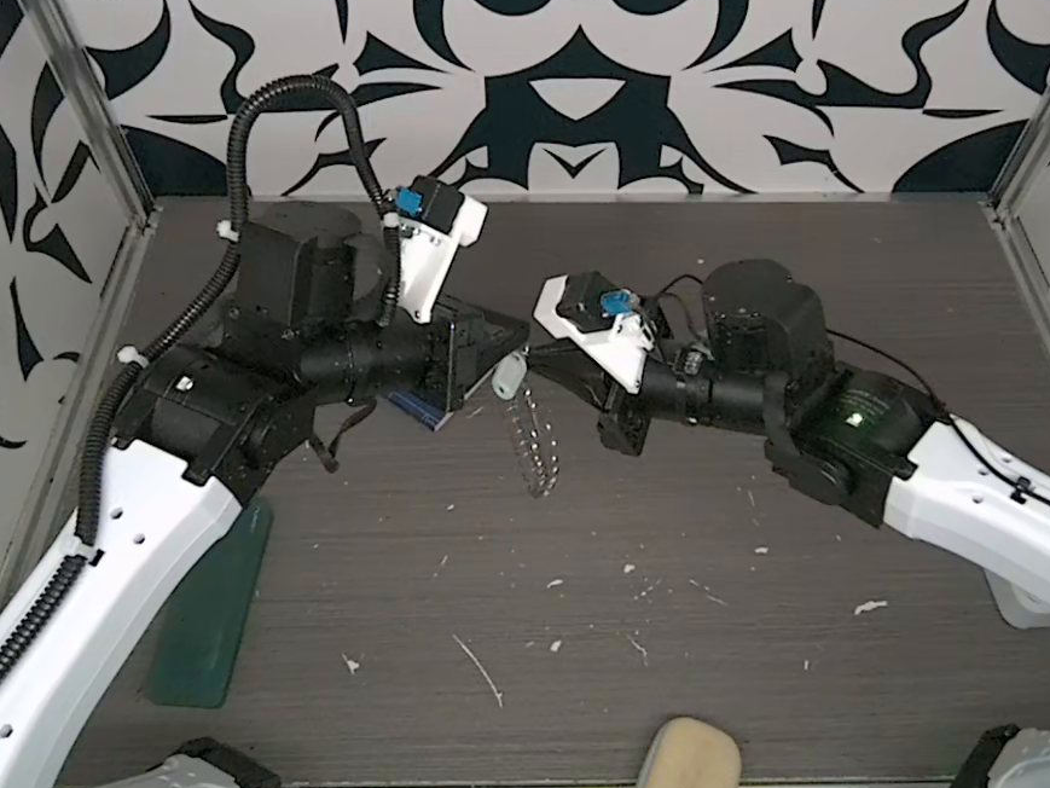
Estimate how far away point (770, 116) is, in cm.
117.6
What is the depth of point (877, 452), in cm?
52.7
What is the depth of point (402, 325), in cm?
59.2
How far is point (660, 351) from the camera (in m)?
0.628
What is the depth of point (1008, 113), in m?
1.171
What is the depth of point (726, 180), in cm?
126.6
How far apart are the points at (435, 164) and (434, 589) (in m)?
0.571
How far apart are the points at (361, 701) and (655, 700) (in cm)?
26.9
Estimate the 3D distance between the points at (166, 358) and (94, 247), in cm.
71.4
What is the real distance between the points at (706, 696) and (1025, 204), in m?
0.817
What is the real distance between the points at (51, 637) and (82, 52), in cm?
85.7
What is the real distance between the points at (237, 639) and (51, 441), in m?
0.377
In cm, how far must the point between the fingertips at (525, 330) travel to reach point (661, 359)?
11.2
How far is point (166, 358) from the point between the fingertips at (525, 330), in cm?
26.7
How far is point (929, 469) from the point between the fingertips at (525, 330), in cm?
29.2
